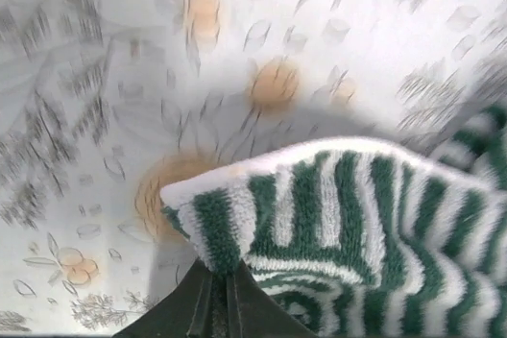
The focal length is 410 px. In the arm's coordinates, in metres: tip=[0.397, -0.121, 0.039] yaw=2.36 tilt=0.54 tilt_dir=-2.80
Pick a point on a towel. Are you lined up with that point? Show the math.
Towel: pixel (467, 241)
Spot straight below the gripper: (204, 229)
Error right in the image ≈ 0.117 m
Error up in the image ≈ -0.010 m
Image right, in the arm's axes = (cos(yaw), sin(yaw)) = (cos(2.36), sin(2.36)) = (-0.710, 0.704)
Image up, in the arm's axes = (-sin(yaw), cos(yaw)) = (-0.704, -0.710)
Move = error right × image right + error up × image up = 0.117 × (-0.710, 0.704) + (-0.010) × (-0.704, -0.710) = (-0.076, 0.089) m
Goal = tip + move = (0.397, -0.121) + (-0.076, 0.089) = (0.321, -0.032) m
Distance to move = √((-0.076)² + 0.089²) = 0.117 m
Lined up (within 0.02 m)? 0.117 ≥ 0.02, so no
